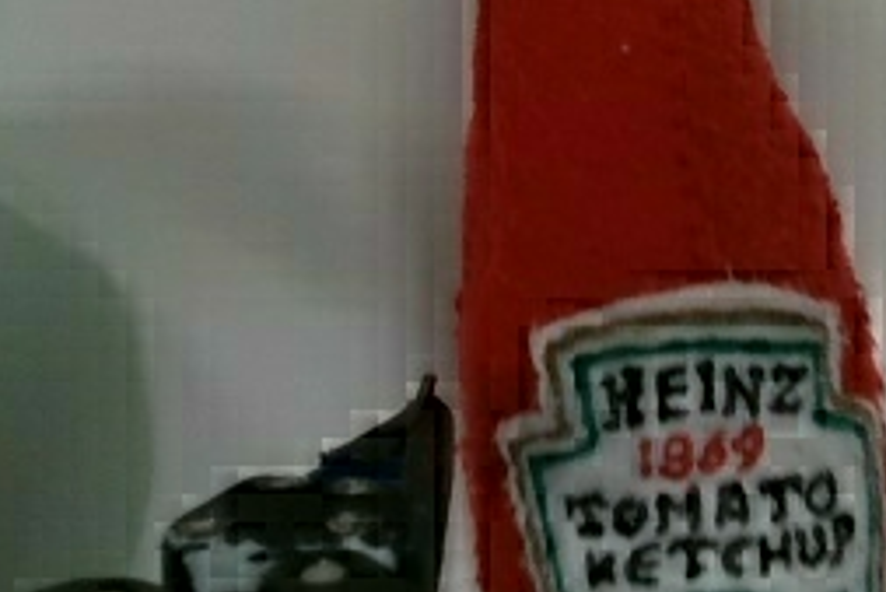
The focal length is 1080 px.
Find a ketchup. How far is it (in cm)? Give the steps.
Position in the image: (642, 152)
Opposite edges: (462, 247), (840, 238)
Size in the image = √((840 − 462)² + (247 − 238)²) = 378 px
True size ≈ 5.6 cm
Distance = focal length × true size ÷ size in the image = 1080 × 5.6 ÷ 378 = 16.0 cm
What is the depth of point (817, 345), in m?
0.152
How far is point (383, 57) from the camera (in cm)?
20.5
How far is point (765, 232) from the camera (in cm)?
15.6
